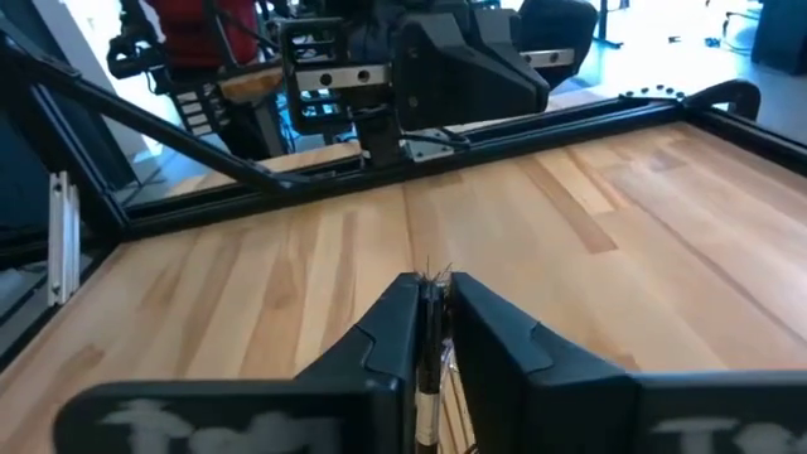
Tell me how far the end effector's fingertips are from the slim handle located at (436,314). Approximately 0.5 inches.
